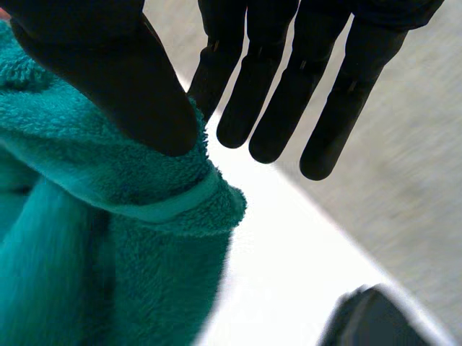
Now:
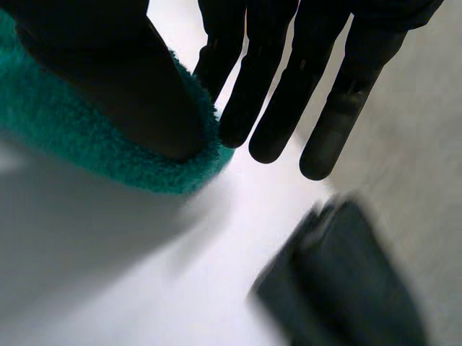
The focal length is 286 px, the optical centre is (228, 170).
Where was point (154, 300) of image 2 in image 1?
out of view
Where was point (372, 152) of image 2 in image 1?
[399, 214]
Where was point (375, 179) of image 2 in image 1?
[411, 241]
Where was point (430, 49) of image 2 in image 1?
[429, 107]
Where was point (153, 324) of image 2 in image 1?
out of view
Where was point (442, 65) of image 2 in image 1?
[447, 119]
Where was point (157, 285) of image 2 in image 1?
out of view
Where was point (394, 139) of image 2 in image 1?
[419, 198]
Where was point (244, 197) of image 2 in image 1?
[257, 326]
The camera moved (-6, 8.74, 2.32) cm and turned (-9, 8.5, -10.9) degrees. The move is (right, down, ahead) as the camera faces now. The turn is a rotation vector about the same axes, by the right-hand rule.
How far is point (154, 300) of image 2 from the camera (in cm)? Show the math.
Match in image 1: out of view, so can't triangulate
Estimated depth ≈ 16.2 cm
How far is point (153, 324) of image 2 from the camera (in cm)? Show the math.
Match in image 1: out of view, so can't triangulate
Estimated depth ≈ 15.5 cm
